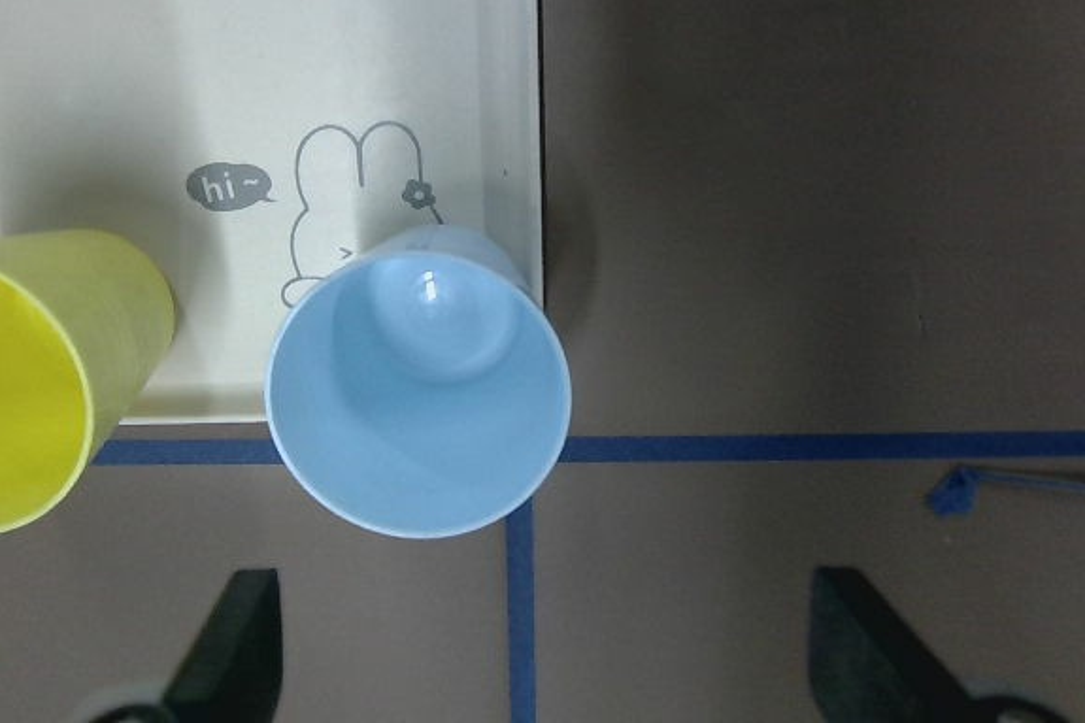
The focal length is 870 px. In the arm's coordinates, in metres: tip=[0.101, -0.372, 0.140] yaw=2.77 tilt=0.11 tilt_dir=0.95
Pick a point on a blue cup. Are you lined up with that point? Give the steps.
Blue cup: pixel (419, 386)
Going straight down, the gripper lands at: (542, 441)
Error right in the image ≈ -0.039 m
Error up in the image ≈ -0.009 m, after correcting for the viewing angle (in raw pixels, the point is above the landing spot)
Image right, in the arm's axes = (cos(yaw), sin(yaw)) = (cos(2.77), sin(2.77)) = (-0.932, 0.363)
Image up, in the arm's axes = (-sin(yaw), cos(yaw)) = (-0.363, -0.932)
Move = error right · image right + error up · image up = -0.039 · (-0.932, 0.363) + (-0.009) · (-0.363, -0.932) = (0.040, -0.006) m
New position = tip + move = (0.101, -0.372) + (0.040, -0.006) = (0.141, -0.378) m
Length of the move = √(0.040² + (-0.006)²) = 0.040 m
Lined up (within 0.02 m)? 0.040 ≥ 0.02, so no
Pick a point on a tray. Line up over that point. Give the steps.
Tray: pixel (350, 6)
Going straight down, the gripper lands at: (542, 441)
Error right in the image ≈ -0.056 m
Error up in the image ≈ 0.114 m
Image right, in the arm's axes = (cos(yaw), sin(yaw)) = (cos(2.77), sin(2.77)) = (-0.932, 0.363)
Image up, in the arm's axes = (-sin(yaw), cos(yaw)) = (-0.363, -0.932)
Move = error right · image right + error up · image up = -0.056 · (-0.932, 0.363) + 0.114 · (-0.363, -0.932) = (0.011, -0.127) m
New position = tip + move = (0.101, -0.372) + (0.011, -0.127) = (0.112, -0.499) m
Length of the move = √(0.011² + (-0.127)²) = 0.127 m
Lined up before the move (within 0.02 m)? 0.127 ≥ 0.02, so no
